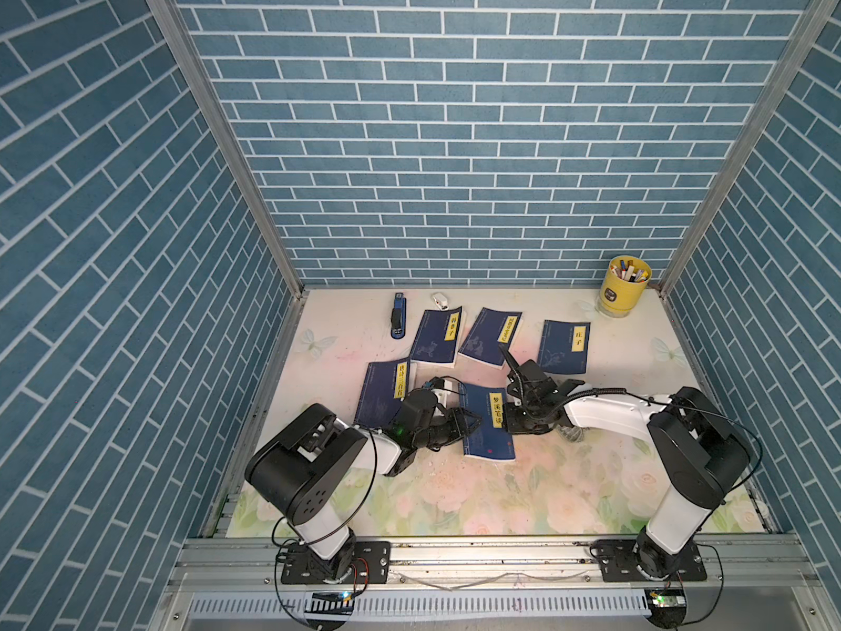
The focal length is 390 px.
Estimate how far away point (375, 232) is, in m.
1.11
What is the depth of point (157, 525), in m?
0.70
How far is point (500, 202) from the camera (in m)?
1.04
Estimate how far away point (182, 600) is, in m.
0.72
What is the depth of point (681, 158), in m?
0.95
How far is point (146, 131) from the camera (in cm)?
67.8
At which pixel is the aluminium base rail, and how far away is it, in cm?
(716, 582), 73.5 cm
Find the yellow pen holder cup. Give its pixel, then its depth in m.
(622, 285), 1.068 m
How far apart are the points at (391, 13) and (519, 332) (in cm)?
77.6
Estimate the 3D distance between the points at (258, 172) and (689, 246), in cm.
119.9
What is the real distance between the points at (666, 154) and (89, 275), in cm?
115.4
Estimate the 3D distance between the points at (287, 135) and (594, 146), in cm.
72.4
